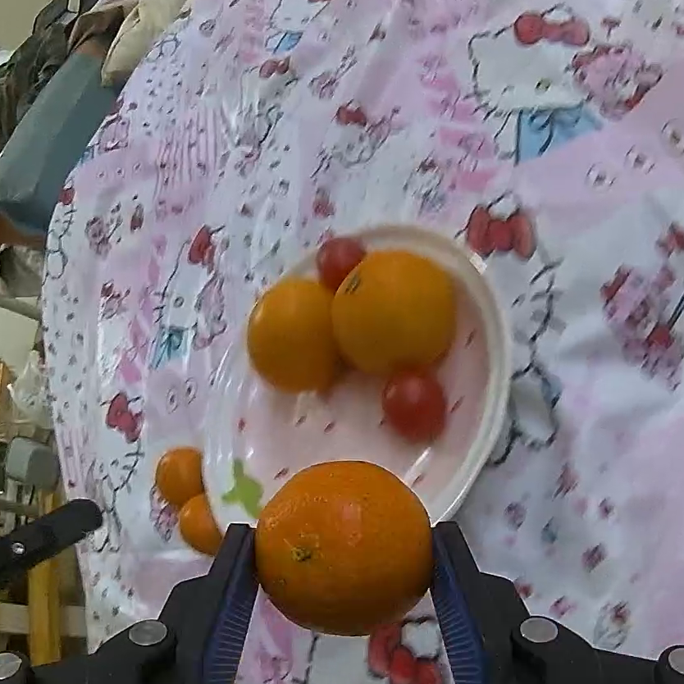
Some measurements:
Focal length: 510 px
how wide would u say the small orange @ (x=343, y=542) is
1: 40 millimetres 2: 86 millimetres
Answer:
1
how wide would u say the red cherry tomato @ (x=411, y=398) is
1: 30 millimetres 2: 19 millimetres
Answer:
1
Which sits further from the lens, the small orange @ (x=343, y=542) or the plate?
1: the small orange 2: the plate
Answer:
2
